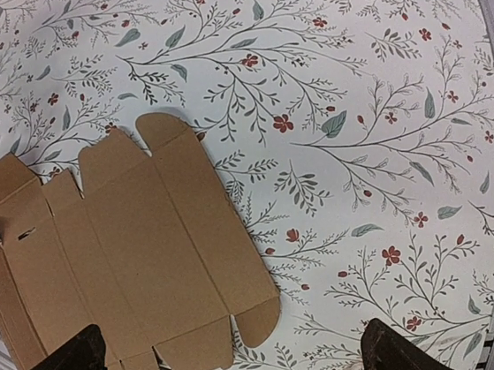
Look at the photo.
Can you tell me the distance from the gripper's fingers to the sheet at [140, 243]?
0.21m
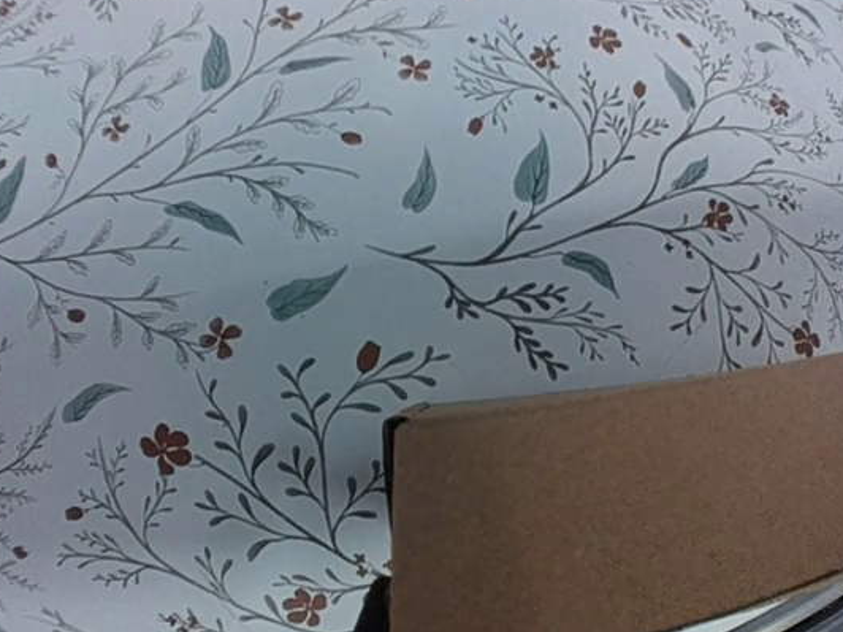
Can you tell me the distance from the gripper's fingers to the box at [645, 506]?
0.05m
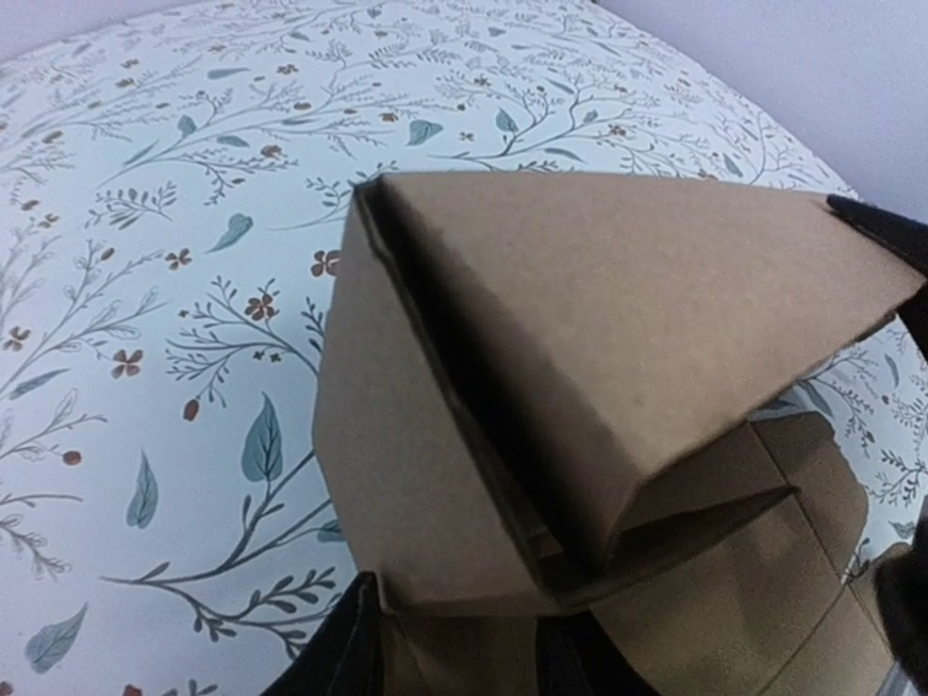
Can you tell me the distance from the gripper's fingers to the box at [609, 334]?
0.07m
